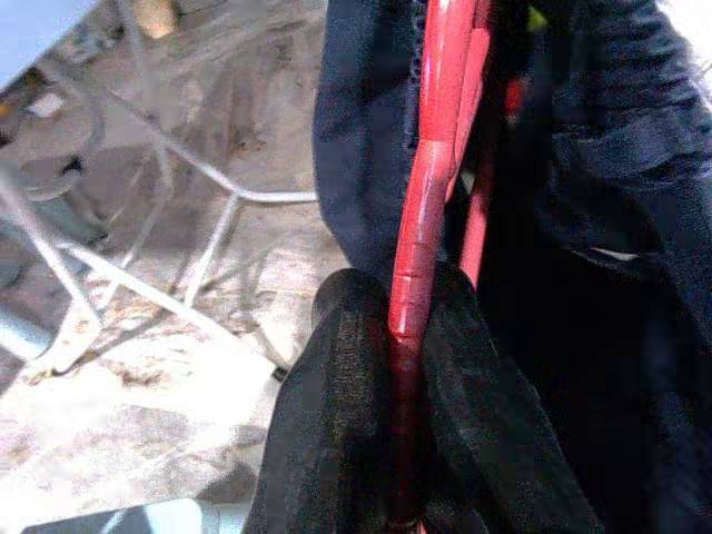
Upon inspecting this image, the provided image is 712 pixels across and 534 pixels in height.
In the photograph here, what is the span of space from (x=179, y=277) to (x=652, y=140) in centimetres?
113.2

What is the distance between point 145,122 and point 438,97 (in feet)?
3.229

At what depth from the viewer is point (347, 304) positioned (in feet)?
0.237

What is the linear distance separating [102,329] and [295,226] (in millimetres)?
525

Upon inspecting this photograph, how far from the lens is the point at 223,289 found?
1061mm

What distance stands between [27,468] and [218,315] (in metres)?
0.482

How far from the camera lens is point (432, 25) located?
66 mm

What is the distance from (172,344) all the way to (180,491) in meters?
0.314

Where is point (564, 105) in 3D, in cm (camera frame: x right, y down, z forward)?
(6.2, -4.8, 13.4)

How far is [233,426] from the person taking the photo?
867 millimetres

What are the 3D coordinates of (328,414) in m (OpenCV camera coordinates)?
(-0.004, 0.019, 0.057)

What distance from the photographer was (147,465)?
864mm

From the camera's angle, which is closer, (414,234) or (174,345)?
(414,234)

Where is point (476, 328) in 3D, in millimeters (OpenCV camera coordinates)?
(18, 9, 68)

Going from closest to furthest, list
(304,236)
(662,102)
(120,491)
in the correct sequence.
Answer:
(662,102), (120,491), (304,236)

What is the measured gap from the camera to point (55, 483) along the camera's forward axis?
888 millimetres

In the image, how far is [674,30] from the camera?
10.7 centimetres

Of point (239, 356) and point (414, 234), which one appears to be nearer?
point (414, 234)

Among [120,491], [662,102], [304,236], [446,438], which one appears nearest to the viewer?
[446,438]

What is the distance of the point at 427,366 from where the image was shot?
66 mm

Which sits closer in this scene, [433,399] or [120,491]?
[433,399]

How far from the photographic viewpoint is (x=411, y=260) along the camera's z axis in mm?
70
